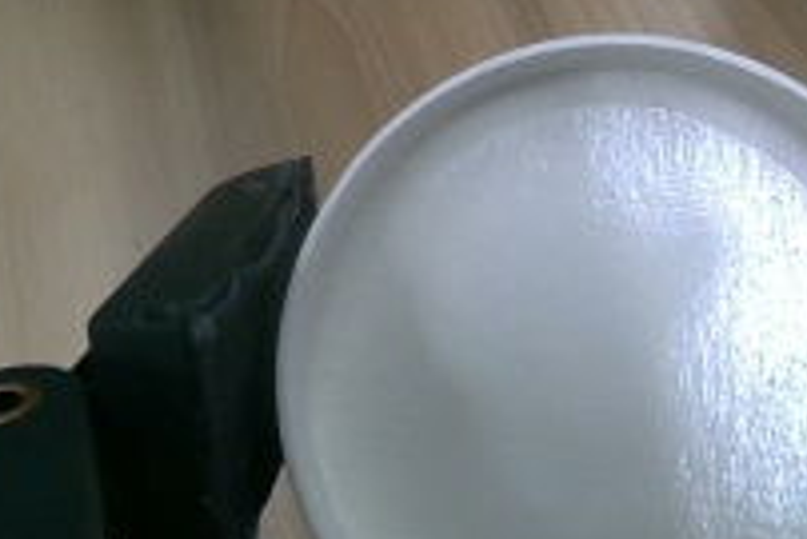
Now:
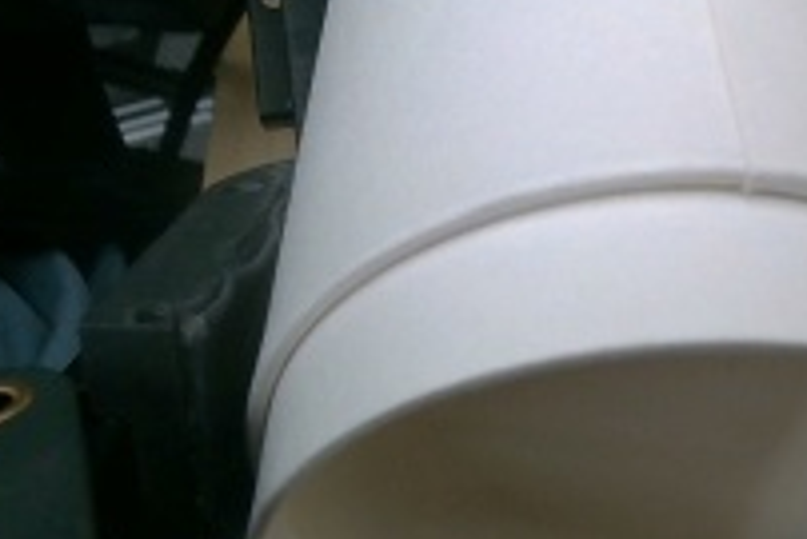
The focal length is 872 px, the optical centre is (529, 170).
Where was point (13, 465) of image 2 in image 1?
on the gripper
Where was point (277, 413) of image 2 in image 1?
moved
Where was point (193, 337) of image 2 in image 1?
on the gripper
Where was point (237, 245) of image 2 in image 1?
on the gripper
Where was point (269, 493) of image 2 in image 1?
on the gripper
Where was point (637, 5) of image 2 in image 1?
out of view
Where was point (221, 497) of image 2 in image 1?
on the gripper
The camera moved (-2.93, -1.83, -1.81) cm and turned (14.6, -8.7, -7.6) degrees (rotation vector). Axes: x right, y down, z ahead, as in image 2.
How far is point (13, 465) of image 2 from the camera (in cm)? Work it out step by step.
In image 1: it moves with the camera, so can't triangulate
Depth by eye: about 5.8 cm
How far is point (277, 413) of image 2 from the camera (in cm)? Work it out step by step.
In image 1: it moved, so can't triangulate
Depth by eye: about 6.2 cm
